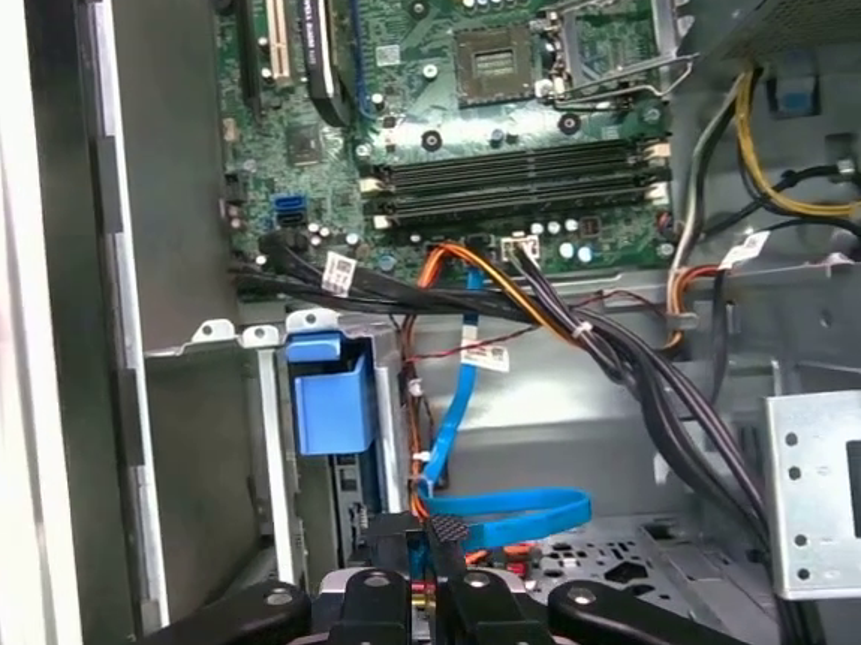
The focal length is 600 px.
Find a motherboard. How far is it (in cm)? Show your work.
Pixel: (420, 98)
Endpoints: (220, 113), (667, 113)
Span in the image = 667 - 220 = 447 px
Actual span ≈ 24.8 cm
Distance = focal length · actual span / span in the image = 600 · 24.8 / 447 = 33.3 cm
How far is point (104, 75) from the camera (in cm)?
19.4
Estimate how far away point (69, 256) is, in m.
0.189
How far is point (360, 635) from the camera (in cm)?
9.3
